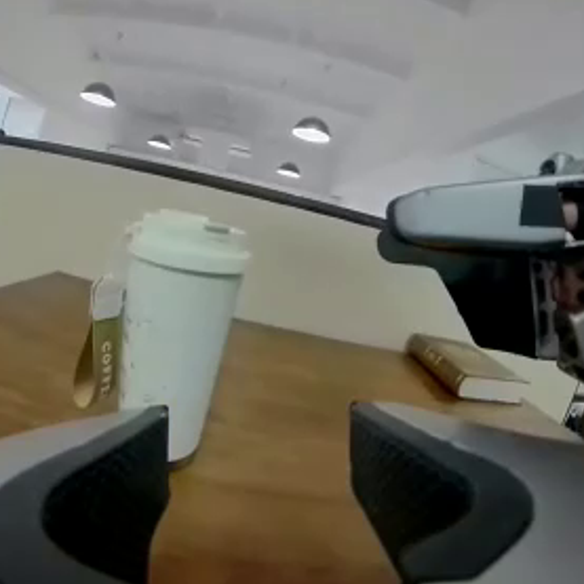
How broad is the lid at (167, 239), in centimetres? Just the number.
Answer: 3.5
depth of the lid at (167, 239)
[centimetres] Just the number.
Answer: 18.8
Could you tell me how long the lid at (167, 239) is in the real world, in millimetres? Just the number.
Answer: 79
